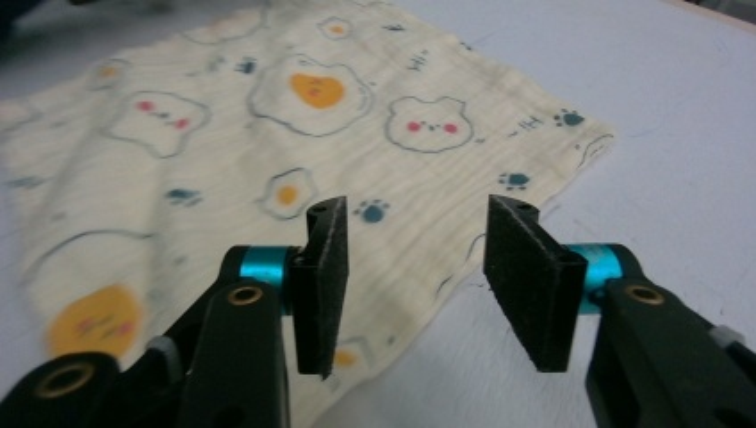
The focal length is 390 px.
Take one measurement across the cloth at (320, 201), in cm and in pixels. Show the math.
Physical size ≈ 30.0 cm
Endpoints: (30, 301), (582, 112)
Apparent size = sqrt((582 - 30)^2 + (301 - 112)^2) = 583 px
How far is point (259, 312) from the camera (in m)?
0.063
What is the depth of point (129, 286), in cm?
16.7
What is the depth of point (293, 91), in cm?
25.2
